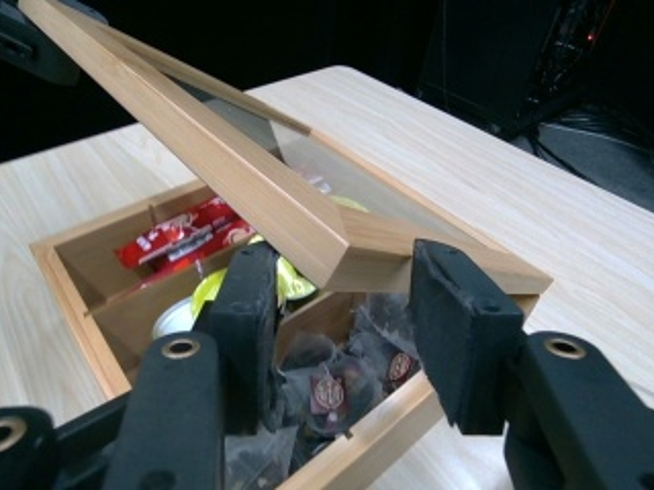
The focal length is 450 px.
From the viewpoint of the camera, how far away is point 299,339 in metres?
0.261

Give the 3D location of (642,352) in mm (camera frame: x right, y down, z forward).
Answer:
(236, 80, 342)

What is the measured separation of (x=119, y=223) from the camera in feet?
0.983

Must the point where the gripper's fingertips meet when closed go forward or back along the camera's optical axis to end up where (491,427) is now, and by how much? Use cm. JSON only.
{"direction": "back", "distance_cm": 3.5}

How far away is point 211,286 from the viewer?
0.253 m

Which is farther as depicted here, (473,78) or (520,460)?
(473,78)

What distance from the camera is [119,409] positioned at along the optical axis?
6.4cm

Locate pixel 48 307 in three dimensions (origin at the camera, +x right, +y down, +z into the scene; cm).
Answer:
(-21.5, 4.8, 33.0)

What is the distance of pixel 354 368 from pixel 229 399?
187 millimetres

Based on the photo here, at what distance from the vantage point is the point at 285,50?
1.483 metres

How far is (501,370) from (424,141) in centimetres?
50.6

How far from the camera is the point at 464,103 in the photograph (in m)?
1.790

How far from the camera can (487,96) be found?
1.722 m

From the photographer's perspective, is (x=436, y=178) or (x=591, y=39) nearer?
(x=436, y=178)

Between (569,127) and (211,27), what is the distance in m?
1.565

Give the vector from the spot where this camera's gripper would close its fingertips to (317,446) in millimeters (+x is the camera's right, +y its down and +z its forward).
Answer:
(-8, 96, 112)

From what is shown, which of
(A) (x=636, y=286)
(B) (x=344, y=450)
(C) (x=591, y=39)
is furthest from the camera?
(C) (x=591, y=39)

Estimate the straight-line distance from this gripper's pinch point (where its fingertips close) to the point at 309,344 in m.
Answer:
0.163

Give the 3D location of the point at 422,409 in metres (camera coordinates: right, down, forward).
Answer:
(0.048, 0.084, 0.229)

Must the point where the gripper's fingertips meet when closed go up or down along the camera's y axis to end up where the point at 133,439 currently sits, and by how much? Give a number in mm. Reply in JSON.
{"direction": "down", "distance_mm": 16}

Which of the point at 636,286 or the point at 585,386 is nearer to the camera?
the point at 585,386

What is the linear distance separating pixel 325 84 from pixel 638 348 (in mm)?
498

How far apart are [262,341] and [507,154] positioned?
0.533m

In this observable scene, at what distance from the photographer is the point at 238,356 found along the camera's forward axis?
0.072 m

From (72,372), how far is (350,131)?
40.2 centimetres

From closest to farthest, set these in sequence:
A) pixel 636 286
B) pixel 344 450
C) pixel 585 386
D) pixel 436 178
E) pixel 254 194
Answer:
1. pixel 585 386
2. pixel 254 194
3. pixel 344 450
4. pixel 636 286
5. pixel 436 178

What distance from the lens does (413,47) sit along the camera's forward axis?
1752 mm
